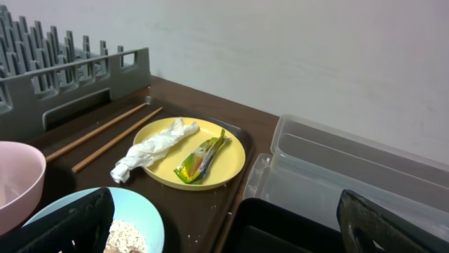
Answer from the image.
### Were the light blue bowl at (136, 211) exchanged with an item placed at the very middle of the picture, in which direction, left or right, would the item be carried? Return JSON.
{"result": "left"}

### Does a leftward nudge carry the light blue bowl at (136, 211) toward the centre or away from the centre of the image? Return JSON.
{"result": "away from the centre"}

